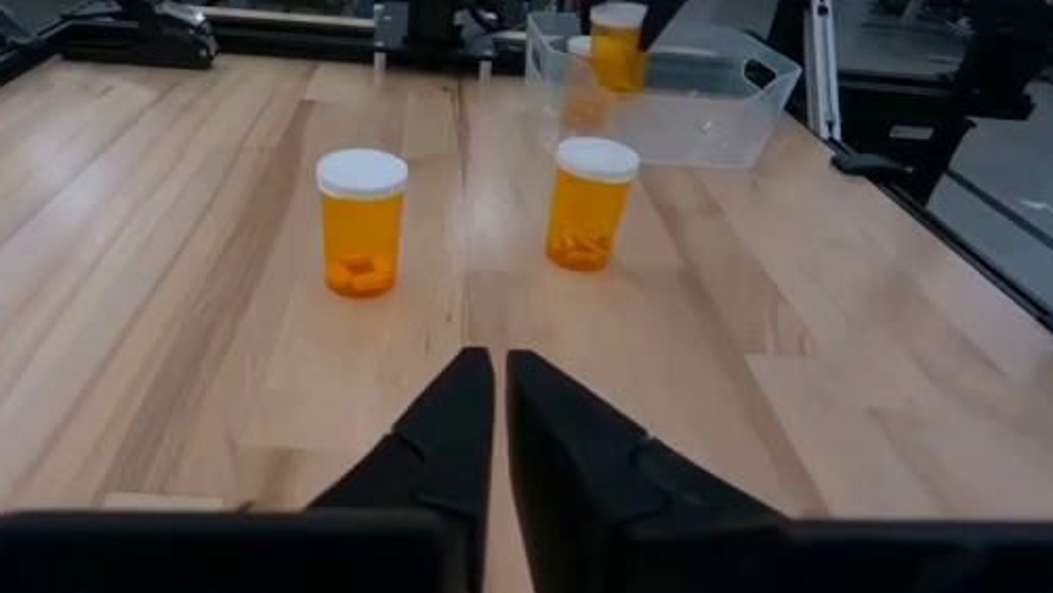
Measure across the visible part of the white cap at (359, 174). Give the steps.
Actual span ≈ 4.4 cm
Edge pixels: (318, 174), (406, 174)
Span in the image = 406 − 318 = 88 px
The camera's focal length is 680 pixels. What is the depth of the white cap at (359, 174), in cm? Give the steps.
Distance = focal length × actual span ÷ span in the image = 680 × 4.4 ÷ 88 = 34.0 cm
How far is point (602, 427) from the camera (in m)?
0.077
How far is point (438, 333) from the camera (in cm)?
34.9
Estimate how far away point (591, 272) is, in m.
0.412
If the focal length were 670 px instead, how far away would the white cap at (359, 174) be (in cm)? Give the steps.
Distance = focal length × actual span ÷ span in the image = 670 × 4.4 ÷ 88 = 33.5 cm
